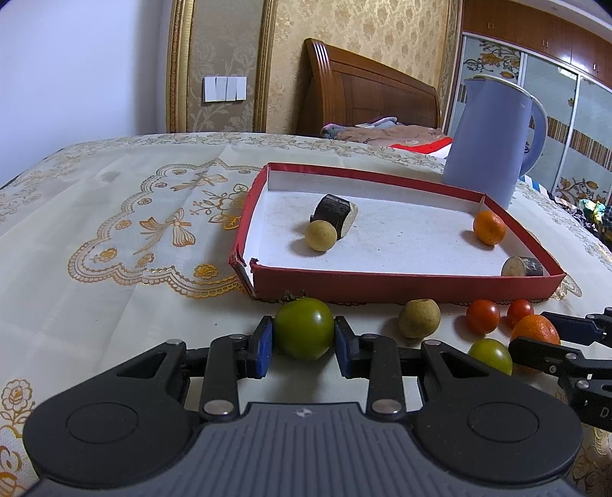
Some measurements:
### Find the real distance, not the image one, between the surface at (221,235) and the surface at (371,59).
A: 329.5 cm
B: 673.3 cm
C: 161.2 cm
C: 161.2 cm

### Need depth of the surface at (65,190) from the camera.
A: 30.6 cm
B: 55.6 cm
A: 30.6 cm

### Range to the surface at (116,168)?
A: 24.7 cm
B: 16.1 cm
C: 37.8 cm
C: 37.8 cm

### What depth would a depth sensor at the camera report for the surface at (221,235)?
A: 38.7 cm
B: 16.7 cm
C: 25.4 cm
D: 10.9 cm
C: 25.4 cm

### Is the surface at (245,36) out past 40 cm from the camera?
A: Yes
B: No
A: Yes

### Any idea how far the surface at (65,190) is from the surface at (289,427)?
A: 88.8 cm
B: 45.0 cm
B: 45.0 cm

